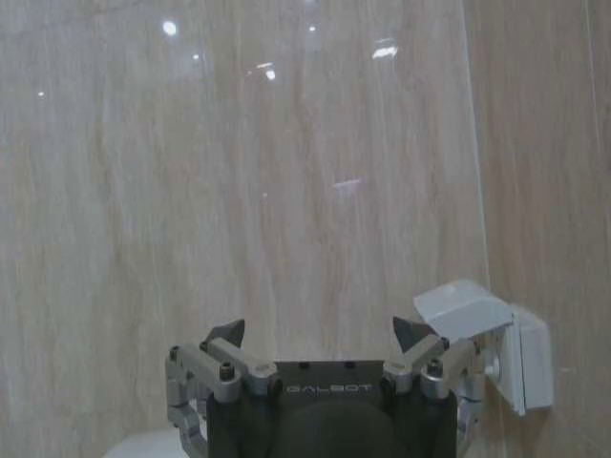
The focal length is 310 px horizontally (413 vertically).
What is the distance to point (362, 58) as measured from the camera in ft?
1.510

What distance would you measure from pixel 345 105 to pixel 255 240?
0.205 meters

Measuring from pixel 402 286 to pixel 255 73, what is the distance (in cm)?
32.7

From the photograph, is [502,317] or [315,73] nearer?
[502,317]

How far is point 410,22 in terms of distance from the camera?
453 mm

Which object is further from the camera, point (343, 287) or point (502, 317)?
point (343, 287)

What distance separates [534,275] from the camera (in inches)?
15.07

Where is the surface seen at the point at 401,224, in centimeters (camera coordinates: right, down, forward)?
(13.4, -0.9, 45.5)

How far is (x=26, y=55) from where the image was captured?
1.729 ft

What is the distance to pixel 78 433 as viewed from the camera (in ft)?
1.692

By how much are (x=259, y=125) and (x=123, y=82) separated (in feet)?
0.771

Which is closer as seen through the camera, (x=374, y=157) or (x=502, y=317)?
(x=502, y=317)

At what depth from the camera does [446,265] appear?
1.465 ft

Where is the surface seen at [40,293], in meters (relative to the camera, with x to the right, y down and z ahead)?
(-0.457, 0.077, 0.520)

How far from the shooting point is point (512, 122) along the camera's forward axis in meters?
0.392

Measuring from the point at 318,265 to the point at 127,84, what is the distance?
380 millimetres

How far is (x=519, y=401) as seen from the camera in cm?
33.3

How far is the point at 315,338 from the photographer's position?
1.545 feet

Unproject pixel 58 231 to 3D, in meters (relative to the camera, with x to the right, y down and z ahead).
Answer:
(-0.422, -0.002, 0.516)

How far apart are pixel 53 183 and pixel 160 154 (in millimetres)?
198

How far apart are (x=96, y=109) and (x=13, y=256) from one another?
0.243m
